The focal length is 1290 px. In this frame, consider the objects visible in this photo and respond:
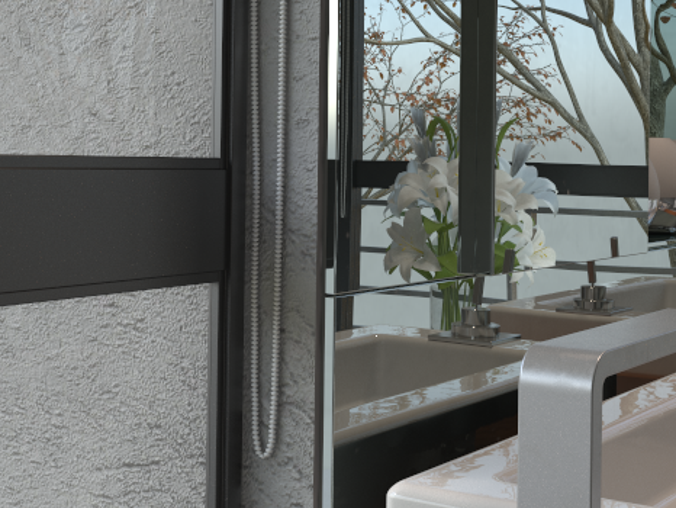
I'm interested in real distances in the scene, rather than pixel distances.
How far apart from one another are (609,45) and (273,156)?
1.72 feet

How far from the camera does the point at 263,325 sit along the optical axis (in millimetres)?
985

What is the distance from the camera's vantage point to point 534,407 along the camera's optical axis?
65cm

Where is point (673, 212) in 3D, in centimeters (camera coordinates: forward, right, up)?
(172, 45, 6)

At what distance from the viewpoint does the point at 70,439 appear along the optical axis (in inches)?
197

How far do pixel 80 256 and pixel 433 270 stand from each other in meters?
0.34

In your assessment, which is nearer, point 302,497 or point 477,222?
point 302,497

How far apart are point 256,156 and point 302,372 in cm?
17

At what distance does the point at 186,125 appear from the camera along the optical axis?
5060 millimetres

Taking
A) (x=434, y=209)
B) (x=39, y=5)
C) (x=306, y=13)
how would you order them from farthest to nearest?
1. (x=39, y=5)
2. (x=434, y=209)
3. (x=306, y=13)

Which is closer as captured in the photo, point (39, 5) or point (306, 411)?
point (306, 411)

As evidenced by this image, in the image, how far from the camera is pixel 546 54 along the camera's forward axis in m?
1.21

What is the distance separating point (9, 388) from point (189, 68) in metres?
1.46

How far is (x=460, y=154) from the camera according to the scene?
1.11m

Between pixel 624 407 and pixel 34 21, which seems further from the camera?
pixel 34 21

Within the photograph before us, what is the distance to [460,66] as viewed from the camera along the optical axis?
1105 mm

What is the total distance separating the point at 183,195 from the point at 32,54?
4580 mm

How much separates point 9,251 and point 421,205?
382mm

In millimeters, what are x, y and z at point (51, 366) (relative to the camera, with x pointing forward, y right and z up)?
(5168, -1145, -447)

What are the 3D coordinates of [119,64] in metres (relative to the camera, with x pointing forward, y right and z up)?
(5.02, -0.86, 0.75)

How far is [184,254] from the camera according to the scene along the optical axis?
0.93 meters

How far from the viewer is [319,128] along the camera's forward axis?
950 mm

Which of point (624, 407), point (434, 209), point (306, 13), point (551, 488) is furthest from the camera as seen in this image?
point (624, 407)
